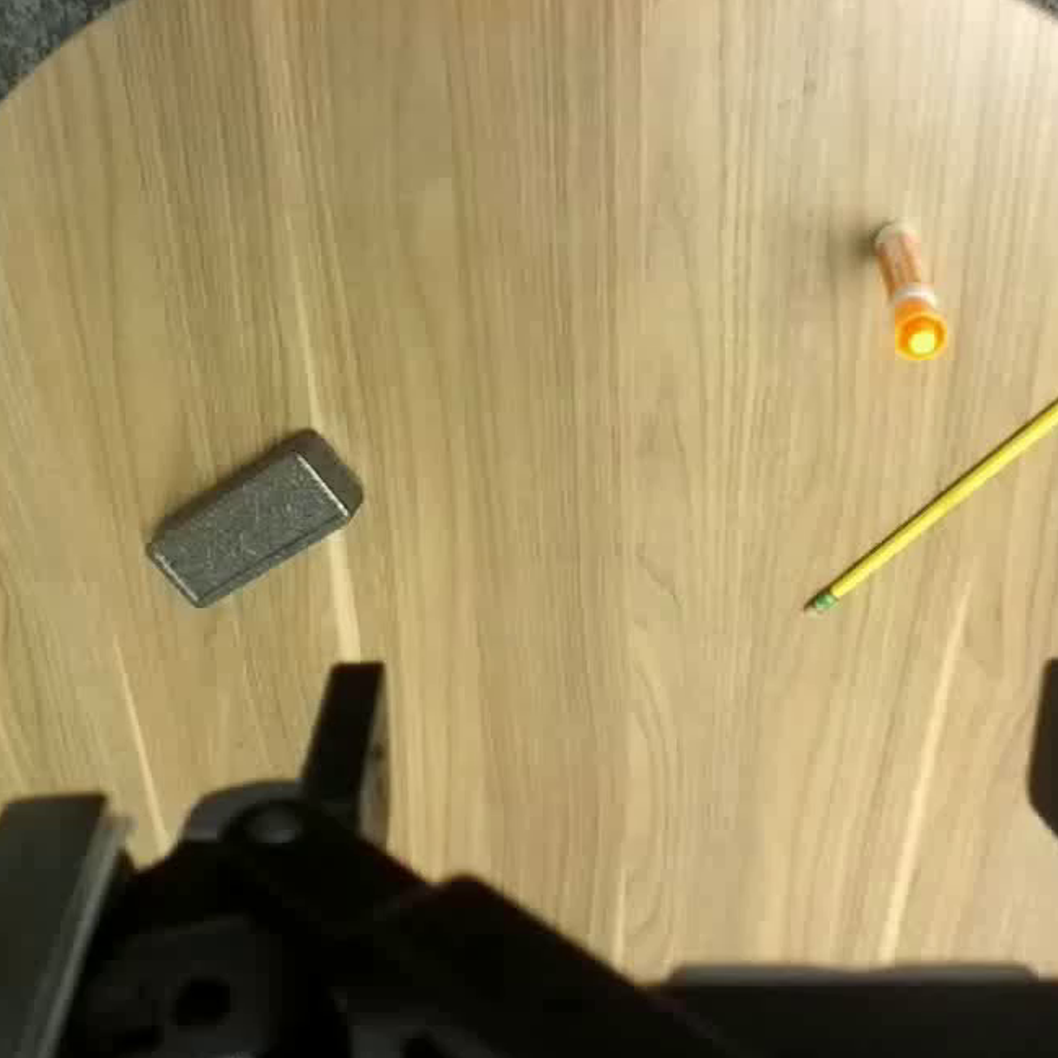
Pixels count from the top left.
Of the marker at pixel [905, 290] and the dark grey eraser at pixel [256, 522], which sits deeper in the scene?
That's the dark grey eraser.
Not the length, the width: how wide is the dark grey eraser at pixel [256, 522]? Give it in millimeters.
Probably around 58 millimeters.
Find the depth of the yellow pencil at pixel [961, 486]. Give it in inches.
The camera is 23.4 inches from the yellow pencil at pixel [961, 486].
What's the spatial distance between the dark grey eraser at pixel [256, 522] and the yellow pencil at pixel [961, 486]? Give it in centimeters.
Close to 37.1 centimeters.
